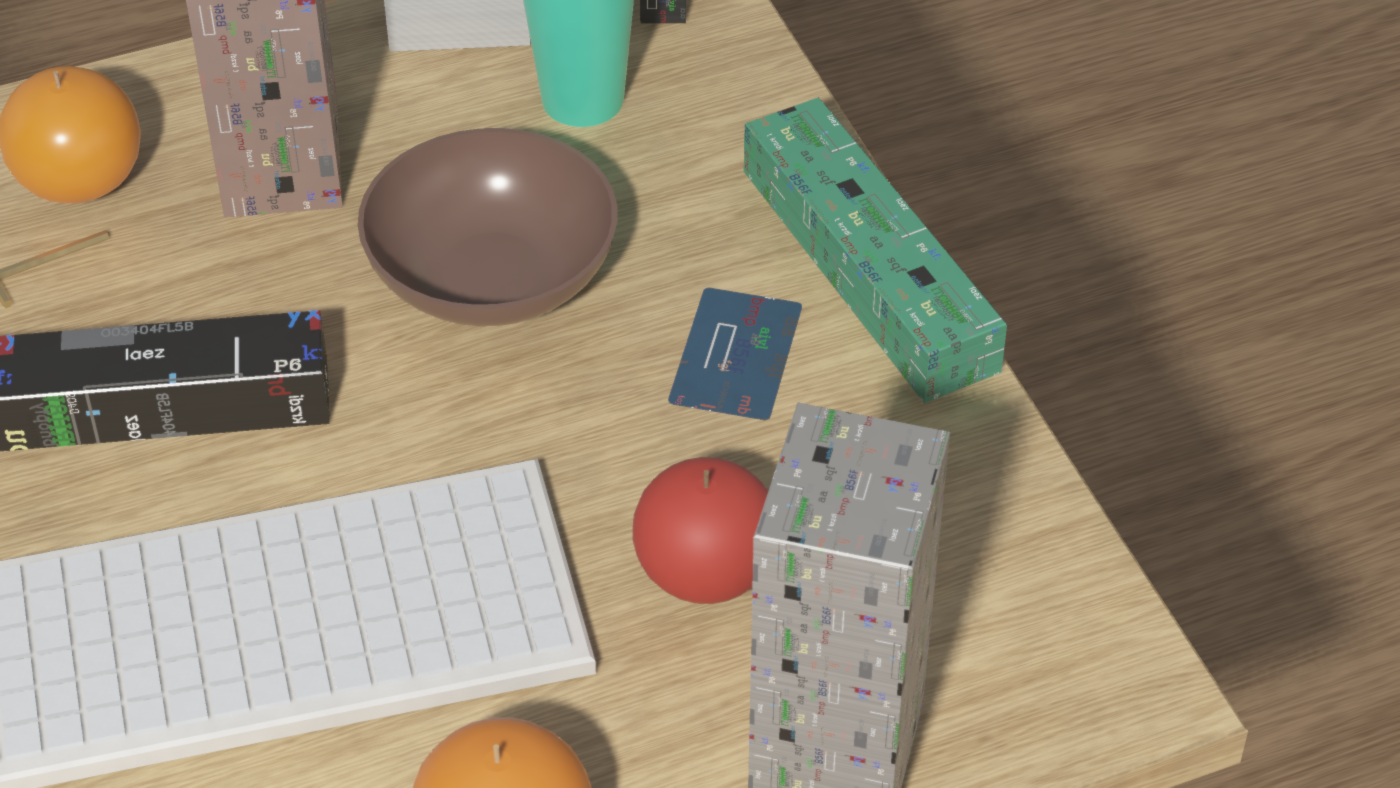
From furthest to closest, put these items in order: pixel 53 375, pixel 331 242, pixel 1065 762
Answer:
pixel 331 242, pixel 53 375, pixel 1065 762

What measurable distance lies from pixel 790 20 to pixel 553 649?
1.447 meters

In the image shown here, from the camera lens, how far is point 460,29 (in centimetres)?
161.4

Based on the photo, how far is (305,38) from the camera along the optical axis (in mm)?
1444

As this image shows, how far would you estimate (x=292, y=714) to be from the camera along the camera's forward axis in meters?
1.289

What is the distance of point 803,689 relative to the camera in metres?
1.195

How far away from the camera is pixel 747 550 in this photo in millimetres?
1310

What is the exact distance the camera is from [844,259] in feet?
4.810

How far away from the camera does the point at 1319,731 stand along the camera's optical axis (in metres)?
2.112

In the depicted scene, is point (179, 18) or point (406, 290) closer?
point (406, 290)

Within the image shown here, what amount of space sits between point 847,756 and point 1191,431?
1153mm

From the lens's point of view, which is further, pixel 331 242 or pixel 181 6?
pixel 181 6

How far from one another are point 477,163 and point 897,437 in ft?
1.432

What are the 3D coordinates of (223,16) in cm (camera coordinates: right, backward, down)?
(-24.4, -142.7, -19.3)

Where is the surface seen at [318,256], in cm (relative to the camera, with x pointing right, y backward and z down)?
(-20.6, -151.0, -7.4)

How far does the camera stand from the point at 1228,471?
7.502ft

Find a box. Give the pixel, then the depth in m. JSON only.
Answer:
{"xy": [874, 250], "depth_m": 1.460}

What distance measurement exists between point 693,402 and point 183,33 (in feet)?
4.458
